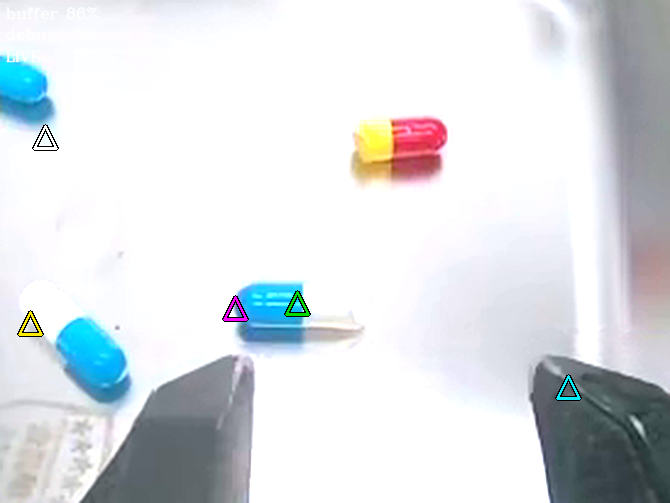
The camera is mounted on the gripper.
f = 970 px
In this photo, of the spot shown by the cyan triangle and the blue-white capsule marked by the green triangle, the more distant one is the blue-white capsule marked by the green triangle.
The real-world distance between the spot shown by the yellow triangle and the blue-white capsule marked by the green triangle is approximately 0.045 metres.
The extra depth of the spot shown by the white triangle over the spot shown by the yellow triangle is 0.026 metres.
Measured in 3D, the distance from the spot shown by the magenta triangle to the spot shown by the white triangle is 0.058 metres.
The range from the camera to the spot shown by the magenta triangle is 0.156 metres.
